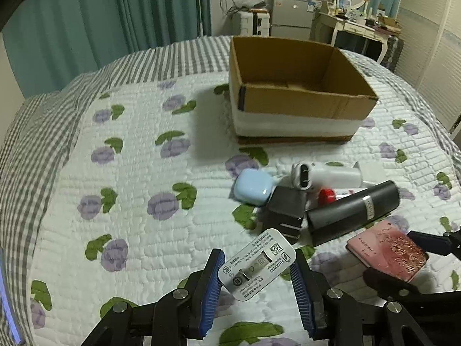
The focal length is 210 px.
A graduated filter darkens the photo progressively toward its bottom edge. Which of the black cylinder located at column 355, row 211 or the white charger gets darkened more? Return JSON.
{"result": "the white charger"}
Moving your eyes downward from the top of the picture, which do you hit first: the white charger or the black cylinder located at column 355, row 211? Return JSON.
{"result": "the black cylinder"}
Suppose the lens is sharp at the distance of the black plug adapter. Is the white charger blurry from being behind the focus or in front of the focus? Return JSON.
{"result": "in front of the focus"}
